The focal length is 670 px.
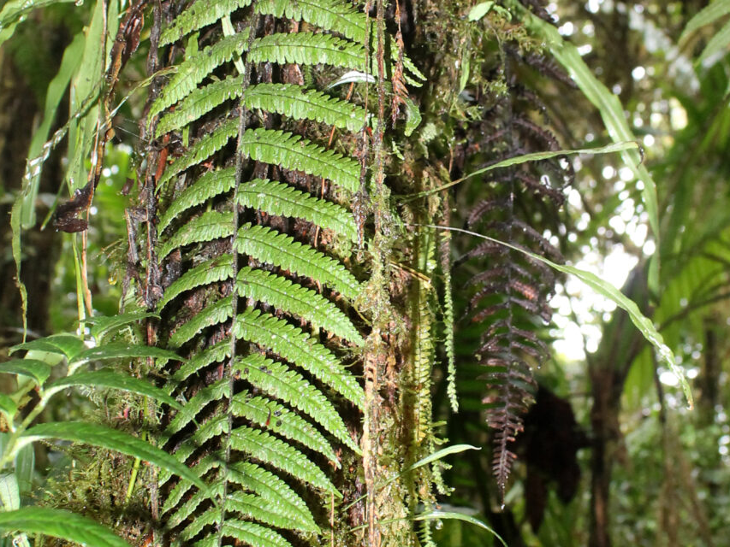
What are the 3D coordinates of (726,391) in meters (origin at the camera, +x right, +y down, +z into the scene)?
(2.10, 0.68, 3.73)

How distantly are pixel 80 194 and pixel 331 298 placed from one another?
0.31 meters

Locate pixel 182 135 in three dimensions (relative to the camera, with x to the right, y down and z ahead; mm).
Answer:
(-198, -151, 746)

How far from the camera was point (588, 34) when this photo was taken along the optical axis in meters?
3.17

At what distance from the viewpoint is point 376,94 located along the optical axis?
2.28 feet

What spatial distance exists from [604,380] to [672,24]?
6.07ft

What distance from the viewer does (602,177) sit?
7.86 ft

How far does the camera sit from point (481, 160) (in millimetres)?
1133

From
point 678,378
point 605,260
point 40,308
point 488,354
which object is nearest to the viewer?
point 678,378

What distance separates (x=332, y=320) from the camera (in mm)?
613

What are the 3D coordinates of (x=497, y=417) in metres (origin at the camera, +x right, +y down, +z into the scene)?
(0.16, 0.17, 0.80)

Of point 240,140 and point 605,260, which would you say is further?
point 605,260

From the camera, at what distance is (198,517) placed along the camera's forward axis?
24.1 inches

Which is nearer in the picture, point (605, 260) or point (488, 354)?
point (488, 354)

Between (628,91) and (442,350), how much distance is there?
1.48m

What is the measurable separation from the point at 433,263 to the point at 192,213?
0.90 ft

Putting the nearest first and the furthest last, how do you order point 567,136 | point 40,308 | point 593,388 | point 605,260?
point 567,136 → point 593,388 → point 40,308 → point 605,260

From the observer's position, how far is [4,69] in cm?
219

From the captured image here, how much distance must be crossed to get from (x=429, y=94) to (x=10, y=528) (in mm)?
616

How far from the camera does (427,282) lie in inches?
29.5

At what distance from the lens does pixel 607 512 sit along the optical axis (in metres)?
1.55

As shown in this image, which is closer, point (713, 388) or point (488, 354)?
point (488, 354)

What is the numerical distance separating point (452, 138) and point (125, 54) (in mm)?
401
